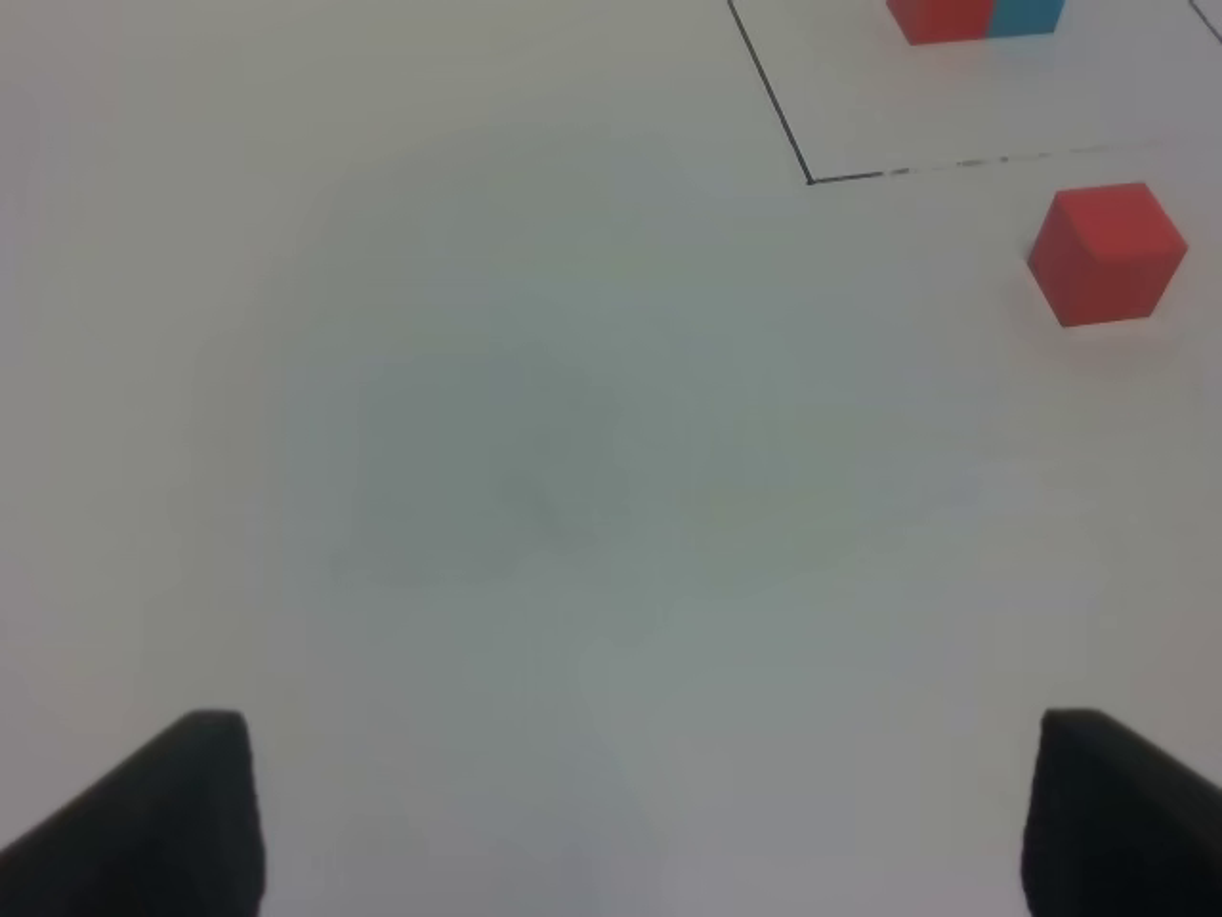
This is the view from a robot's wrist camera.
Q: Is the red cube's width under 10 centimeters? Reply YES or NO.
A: YES.
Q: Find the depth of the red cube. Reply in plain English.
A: I'd say 46.2 centimeters.
